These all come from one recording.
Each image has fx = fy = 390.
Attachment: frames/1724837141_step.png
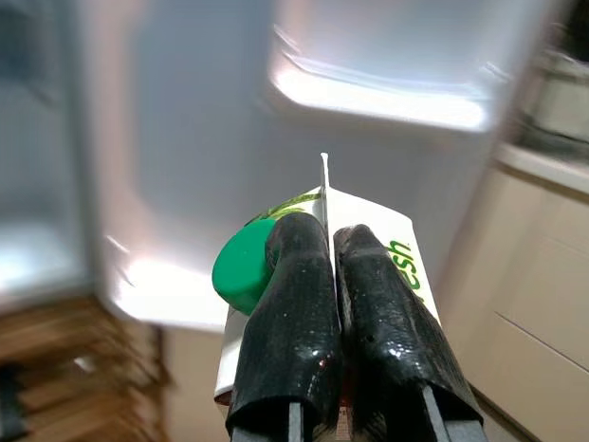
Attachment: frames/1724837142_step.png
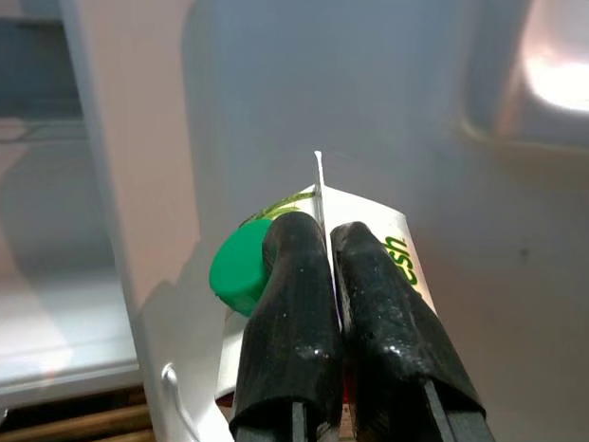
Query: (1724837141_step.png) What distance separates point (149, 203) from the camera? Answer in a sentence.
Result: Relative to the camera, point (149, 203) sits at a depth of 376 millimeters.
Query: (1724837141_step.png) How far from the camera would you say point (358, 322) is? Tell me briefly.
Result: Point (358, 322) has a depth from the camera of 63 millimeters.
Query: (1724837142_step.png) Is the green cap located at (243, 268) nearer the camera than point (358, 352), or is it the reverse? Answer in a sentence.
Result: Weighing the green cap located at (243, 268) against point (358, 352) for camera distance, the nearer is point (358, 352).
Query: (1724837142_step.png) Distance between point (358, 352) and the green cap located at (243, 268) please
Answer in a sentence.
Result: The green cap located at (243, 268) lies at a distance from point (358, 352) of about 50 millimeters.
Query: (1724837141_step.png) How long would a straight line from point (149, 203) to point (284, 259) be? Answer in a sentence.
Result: A string stretched from point (149, 203) to point (284, 259) would measure 333 millimeters.
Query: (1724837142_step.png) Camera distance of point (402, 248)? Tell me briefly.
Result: The depth at point (402, 248) is 126 millimeters.
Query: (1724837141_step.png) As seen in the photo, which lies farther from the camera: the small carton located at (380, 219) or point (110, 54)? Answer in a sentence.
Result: As for the small carton located at (380, 219) and point (110, 54), the farther away is point (110, 54).
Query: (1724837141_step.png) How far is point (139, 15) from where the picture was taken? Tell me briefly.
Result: The range from the camera to point (139, 15) is 302 millimeters.
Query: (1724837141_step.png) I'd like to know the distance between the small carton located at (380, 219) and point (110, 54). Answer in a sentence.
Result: Between the small carton located at (380, 219) and point (110, 54), the distance is 294 millimeters.
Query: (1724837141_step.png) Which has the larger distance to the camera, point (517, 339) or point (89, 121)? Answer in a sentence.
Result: Seen from the camera, of point (517, 339) and point (89, 121) the further one is point (517, 339).
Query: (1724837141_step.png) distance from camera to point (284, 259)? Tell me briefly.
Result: Point (284, 259) appears at a camera distance of 75 millimeters.
